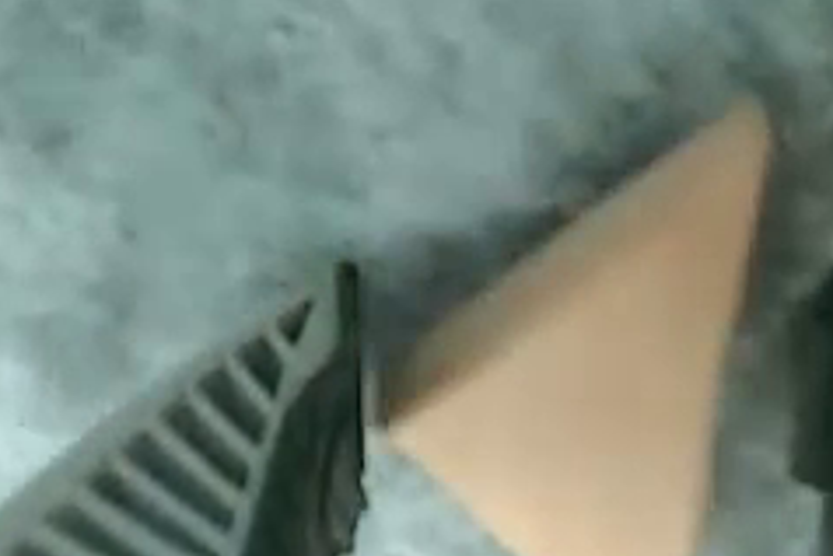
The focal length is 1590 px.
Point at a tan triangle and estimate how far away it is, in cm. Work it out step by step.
Pixel: (596, 379)
Endpoints: (420, 341), (720, 394)
Size in pixels = sqrt((720 - 420)**2 + (394 - 341)**2) = 305 px
Actual size ~ 2.1 cm
Depth = focal length * actual size / size in pixels = 1590 * 2.1 / 305 = 10.9 cm
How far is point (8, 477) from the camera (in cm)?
11.9
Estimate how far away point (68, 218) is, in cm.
10.8
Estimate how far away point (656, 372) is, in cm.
10.5
